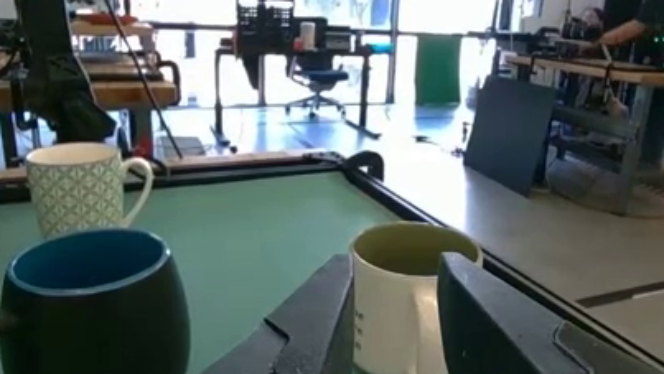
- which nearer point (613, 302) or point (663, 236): point (613, 302)
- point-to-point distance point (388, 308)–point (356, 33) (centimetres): 341
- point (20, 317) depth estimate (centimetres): 26
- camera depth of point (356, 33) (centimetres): 358
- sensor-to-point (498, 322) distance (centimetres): 7
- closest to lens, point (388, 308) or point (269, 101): point (388, 308)
